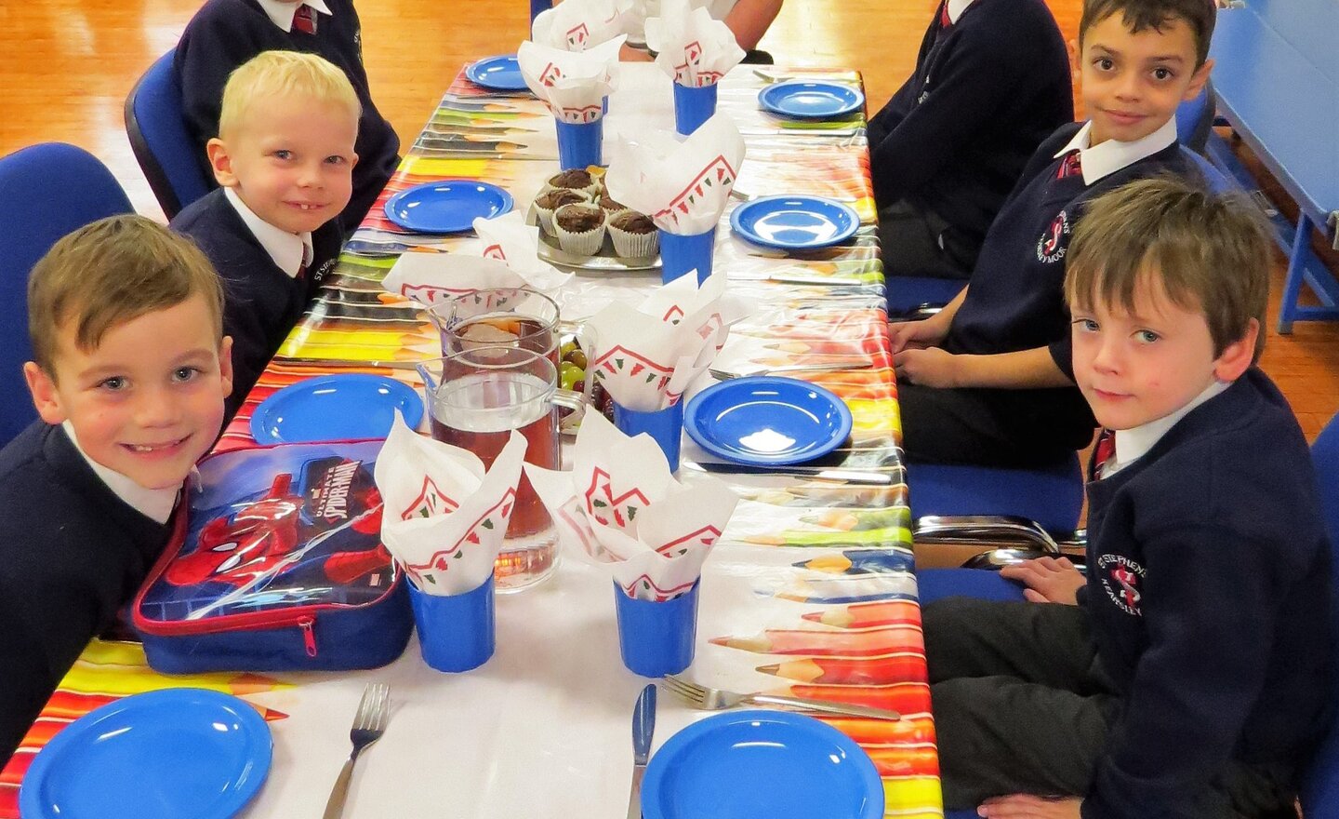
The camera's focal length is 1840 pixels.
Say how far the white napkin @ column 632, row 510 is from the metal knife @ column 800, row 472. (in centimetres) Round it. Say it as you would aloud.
thirty-seven centimetres
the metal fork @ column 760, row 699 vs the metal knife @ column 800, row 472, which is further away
the metal knife
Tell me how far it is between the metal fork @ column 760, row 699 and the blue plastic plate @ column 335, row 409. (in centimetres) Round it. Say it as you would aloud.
fifty-nine centimetres
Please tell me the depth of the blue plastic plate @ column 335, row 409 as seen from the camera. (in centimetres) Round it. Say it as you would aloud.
one hundred eighty-three centimetres
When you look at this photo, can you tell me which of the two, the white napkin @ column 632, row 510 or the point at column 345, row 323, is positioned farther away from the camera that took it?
the point at column 345, row 323
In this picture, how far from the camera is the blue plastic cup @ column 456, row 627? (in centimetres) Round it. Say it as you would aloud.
one hundred forty-seven centimetres
